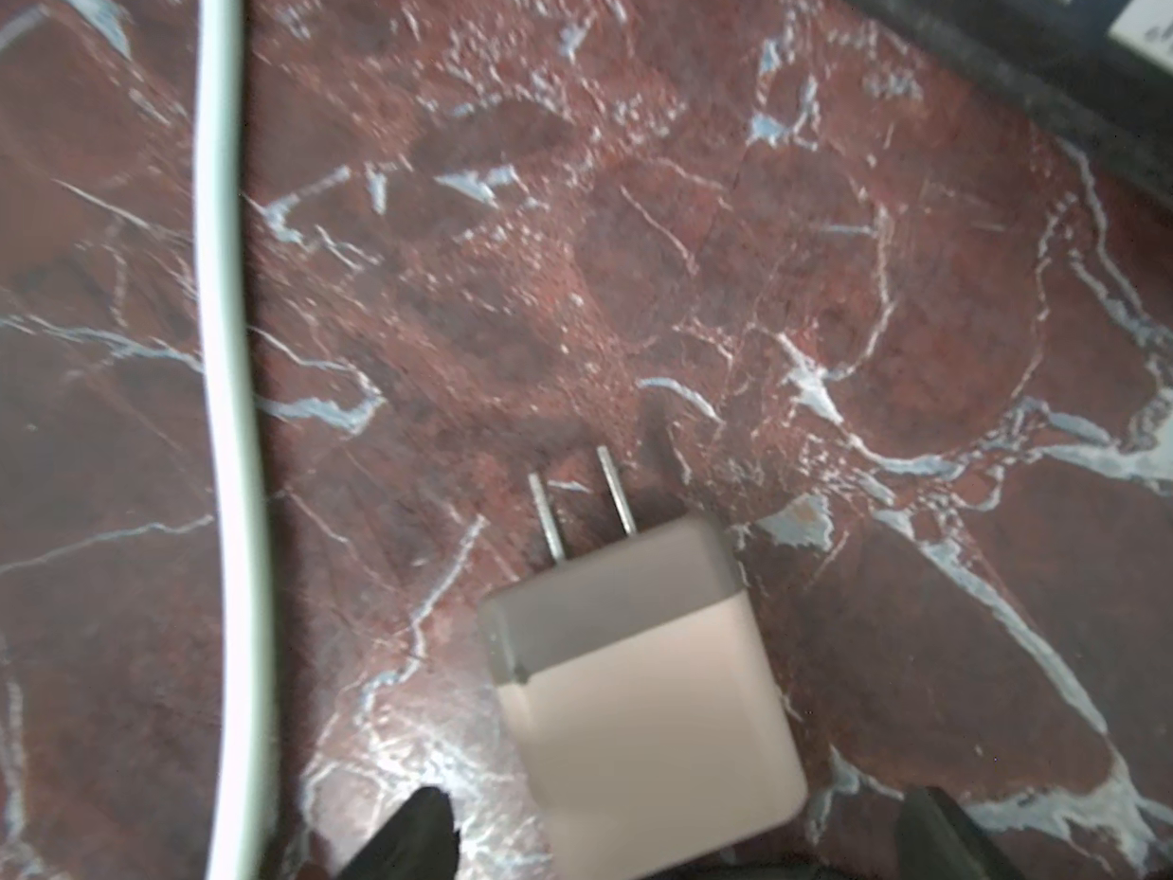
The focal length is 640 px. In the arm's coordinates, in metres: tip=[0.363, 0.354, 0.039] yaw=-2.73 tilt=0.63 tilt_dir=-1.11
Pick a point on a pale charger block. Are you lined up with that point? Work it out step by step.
Pale charger block: at (636, 684)
Going straight down, the gripper lands at: (679, 816)
Gap right in the picture: about -0.006 m
Gap up in the picture: about 0.018 m
Picture right, in the arm's axes = (cos(yaw), sin(yaw)) = (cos(-2.73), sin(-2.73)) = (-0.916, -0.400)
Picture up, in the arm's axes = (-sin(yaw), cos(yaw)) = (0.400, -0.916)
Move = gap right * picture right + gap up * picture up = -0.006 * (-0.916, -0.400) + 0.018 * (0.400, -0.916) = (0.013, -0.014) m
New position = tip + move = (0.363, 0.354) + (0.013, -0.014) = (0.376, 0.340) m
Length of the move = sqrt(0.013^2 + (-0.014)^2) = 0.019 m
Lined up (within 0.02 m)? 0.019 < 0.02, so yes
